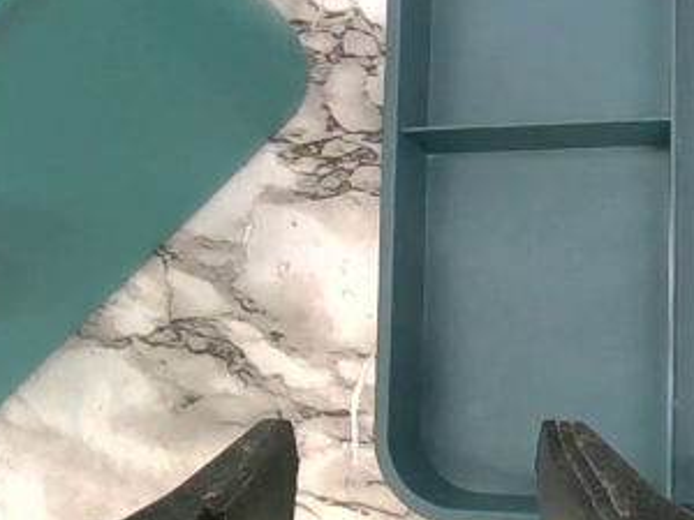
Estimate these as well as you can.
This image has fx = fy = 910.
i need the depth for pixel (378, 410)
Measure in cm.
Maybe 24.5 cm.

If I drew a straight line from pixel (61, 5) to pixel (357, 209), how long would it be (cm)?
About 11.4 cm.

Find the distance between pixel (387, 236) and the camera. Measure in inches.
9.9 in or so.

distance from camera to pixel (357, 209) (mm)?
I'd say 286 mm.

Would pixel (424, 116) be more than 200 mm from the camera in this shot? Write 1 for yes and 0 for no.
1

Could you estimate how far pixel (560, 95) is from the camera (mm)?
I'd estimate 266 mm.

